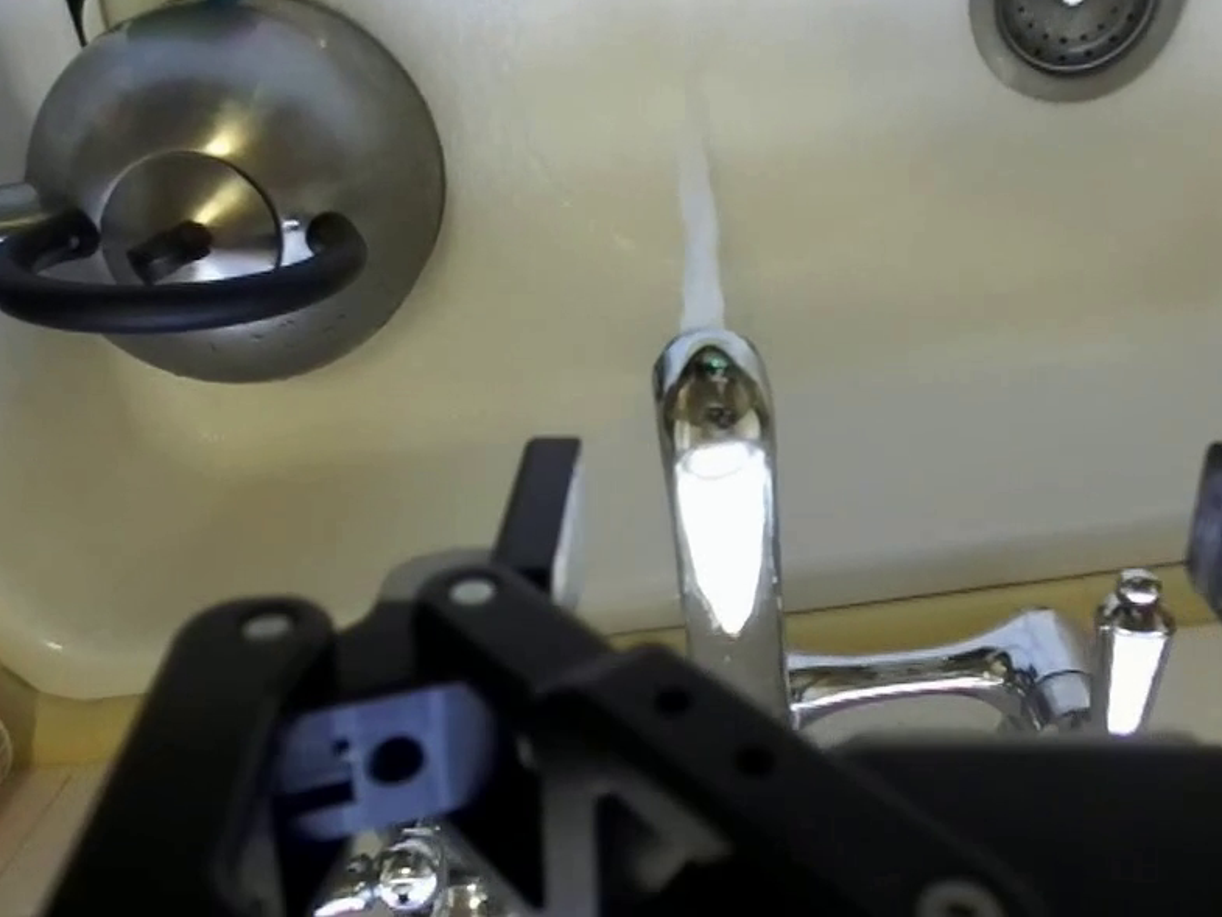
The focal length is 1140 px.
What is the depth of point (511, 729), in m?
0.101
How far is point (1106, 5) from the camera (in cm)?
59.6
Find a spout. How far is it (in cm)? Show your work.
Pixel: (712, 389)
Opposite edges: (675, 532), (775, 519)
Size in pixels = sqrt((775 - 675)^2 + (532 - 519)^2) = 101 px
Physical size ≈ 2.5 cm
Depth = focal length * physical size / size in pixels = 1140 * 2.5 / 101 = 28.2 cm
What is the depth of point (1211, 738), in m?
0.457
